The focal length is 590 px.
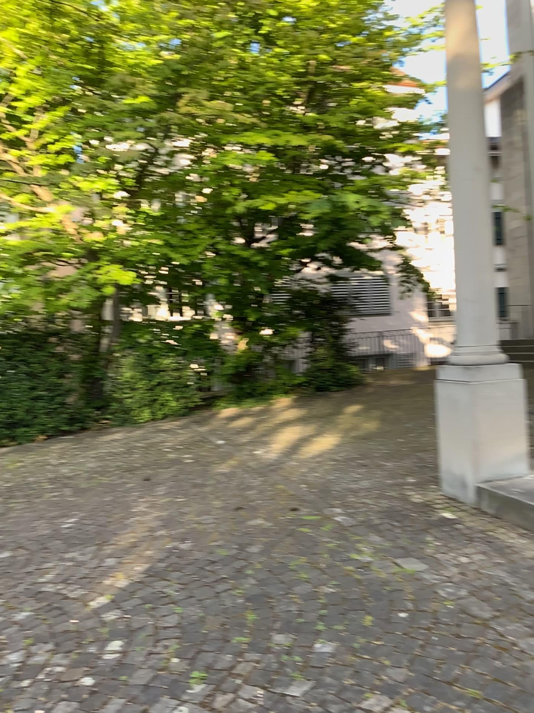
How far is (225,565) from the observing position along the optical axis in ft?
10.5

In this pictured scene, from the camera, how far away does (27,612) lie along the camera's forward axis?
2914mm

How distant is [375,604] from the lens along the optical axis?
2609 millimetres

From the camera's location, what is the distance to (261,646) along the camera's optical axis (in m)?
2.36

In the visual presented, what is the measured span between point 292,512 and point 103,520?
144 cm

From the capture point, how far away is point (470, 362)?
4.01 meters

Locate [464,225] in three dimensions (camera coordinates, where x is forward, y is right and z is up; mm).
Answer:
(3986, 1339, 828)

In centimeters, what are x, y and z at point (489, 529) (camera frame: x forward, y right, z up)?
(341, 129, -104)

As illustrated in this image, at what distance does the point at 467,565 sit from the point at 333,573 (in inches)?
26.0

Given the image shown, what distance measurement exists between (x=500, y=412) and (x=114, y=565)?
263cm

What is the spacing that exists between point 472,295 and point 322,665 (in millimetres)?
2636

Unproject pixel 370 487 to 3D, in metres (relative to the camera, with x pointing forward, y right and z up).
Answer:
(4.46, 0.78, -1.04)

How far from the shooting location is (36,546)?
4.05 meters

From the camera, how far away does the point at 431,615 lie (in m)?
2.46

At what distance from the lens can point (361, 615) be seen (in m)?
2.52

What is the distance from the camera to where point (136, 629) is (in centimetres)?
261
